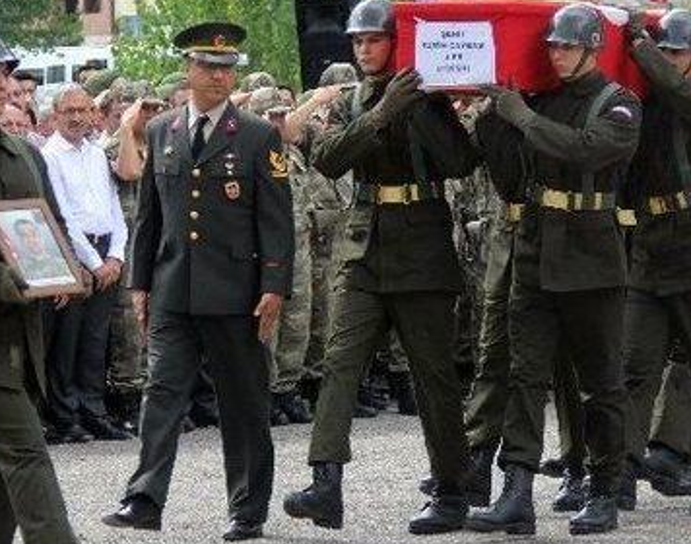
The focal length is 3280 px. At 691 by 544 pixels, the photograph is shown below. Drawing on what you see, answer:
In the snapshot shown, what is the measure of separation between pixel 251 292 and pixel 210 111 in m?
0.76

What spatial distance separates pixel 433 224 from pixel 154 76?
4816 centimetres

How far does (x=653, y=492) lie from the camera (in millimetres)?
14817

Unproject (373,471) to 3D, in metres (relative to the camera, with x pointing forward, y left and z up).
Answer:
(15.62, -0.13, -0.95)

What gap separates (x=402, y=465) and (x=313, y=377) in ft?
11.3

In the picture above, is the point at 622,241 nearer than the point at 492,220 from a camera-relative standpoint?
Yes

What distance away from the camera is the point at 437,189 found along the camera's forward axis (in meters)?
13.2

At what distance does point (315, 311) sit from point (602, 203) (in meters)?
6.37

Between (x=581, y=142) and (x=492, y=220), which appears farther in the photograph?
(x=492, y=220)

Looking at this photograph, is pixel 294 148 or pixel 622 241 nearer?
pixel 622 241

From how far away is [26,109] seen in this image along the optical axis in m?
18.5

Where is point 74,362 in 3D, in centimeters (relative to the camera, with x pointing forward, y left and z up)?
(1791, 148, -49)

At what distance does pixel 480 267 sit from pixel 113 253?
2.07 m

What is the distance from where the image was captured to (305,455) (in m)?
16.6

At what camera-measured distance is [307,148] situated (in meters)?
19.1

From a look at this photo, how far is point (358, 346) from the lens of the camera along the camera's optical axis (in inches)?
525

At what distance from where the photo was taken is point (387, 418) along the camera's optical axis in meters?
18.8

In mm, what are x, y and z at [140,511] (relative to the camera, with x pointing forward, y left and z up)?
(13086, 818, -957)

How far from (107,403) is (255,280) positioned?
5441 mm

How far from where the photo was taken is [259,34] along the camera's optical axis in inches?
2692

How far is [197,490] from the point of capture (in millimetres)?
14953
